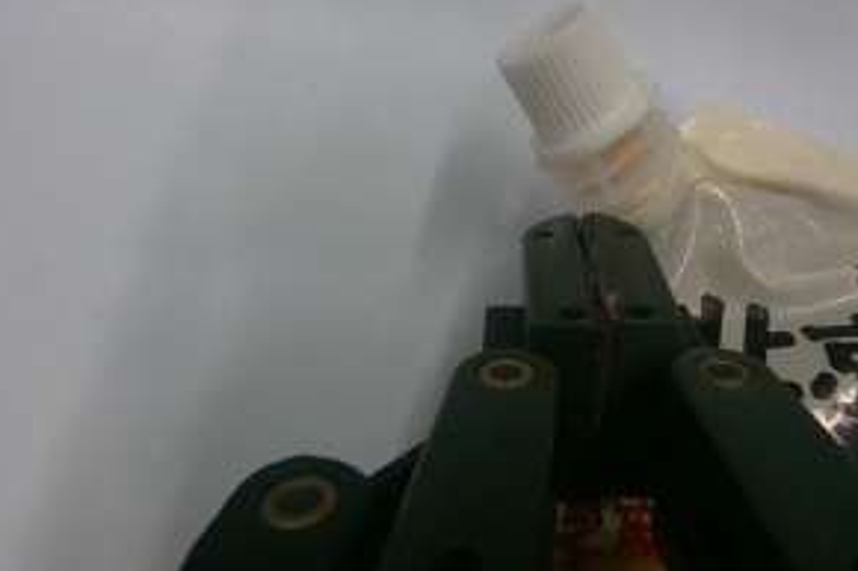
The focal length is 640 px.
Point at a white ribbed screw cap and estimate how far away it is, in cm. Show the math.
Pixel: (575, 84)
Endpoints: (529, 111), (622, 48)
Size in the image = sqrt((622 - 529)^2 + (111 - 48)^2) = 112 px
Physical size: about 1.6 cm
Distance from the camera = focal length * physical size / size in the image = 640 * 1.6 / 112 = 9.1 cm
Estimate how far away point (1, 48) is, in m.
0.140
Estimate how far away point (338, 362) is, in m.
0.117
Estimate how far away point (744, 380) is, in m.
0.067
